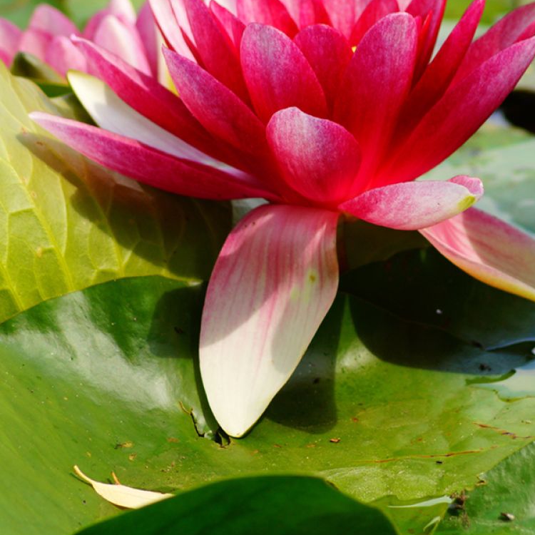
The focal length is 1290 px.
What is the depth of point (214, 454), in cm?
25.7
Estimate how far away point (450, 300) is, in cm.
30.7
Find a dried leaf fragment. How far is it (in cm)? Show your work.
Pixel: (122, 492)
Endpoints: (73, 471), (171, 497)
Size in pixels = sqrt((171 - 73)^2 + (497 - 471)^2) = 101 px
Real size: about 1.9 cm
Depth = focal length * real size / size in pixels = 1290 * 1.9 / 101 = 24.3 cm
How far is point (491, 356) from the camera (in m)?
0.293
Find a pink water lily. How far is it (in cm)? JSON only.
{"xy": [314, 148], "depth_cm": 26.7}
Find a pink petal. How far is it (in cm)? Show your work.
Pixel: (148, 162)
Endpoints: (32, 117), (269, 195)
Size in pixels = sqrt((269 - 32)^2 + (195 - 117)^2) = 250 px
Real size: about 5.5 cm
Depth = focal length * real size / size in pixels = 1290 * 5.5 / 250 = 28.4 cm
